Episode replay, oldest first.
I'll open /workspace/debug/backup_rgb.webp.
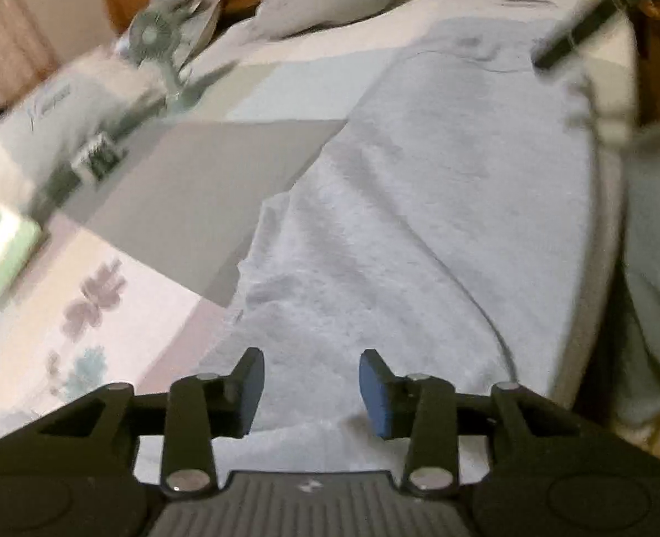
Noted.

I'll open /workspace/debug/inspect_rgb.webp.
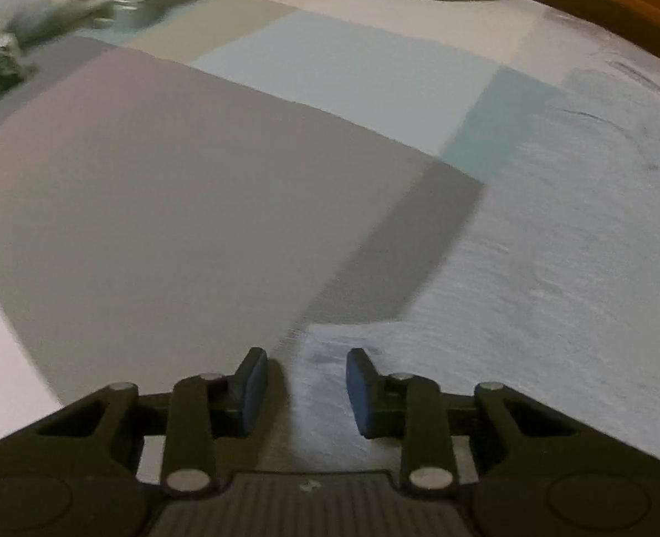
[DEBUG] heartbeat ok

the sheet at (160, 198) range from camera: 22.9cm
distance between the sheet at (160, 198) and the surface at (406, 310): 15.5cm
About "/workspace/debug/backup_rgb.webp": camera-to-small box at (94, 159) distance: 61.7cm
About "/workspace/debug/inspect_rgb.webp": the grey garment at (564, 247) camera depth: 19.7cm
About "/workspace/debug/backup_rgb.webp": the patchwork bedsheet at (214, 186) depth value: 45.9cm
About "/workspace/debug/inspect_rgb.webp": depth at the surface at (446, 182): 23.6cm
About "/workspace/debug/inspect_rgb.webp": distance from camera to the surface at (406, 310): 18.4cm
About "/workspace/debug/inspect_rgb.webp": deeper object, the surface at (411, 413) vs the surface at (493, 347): the surface at (493, 347)
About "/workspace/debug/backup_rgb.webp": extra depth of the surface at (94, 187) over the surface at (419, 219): 34.4cm
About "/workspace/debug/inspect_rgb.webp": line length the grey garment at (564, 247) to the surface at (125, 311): 22.9cm
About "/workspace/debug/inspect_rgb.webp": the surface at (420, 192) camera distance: 23.2cm
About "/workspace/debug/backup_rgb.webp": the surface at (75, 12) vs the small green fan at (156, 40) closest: the small green fan at (156, 40)
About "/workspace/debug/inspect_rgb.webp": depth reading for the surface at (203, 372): 17.0cm
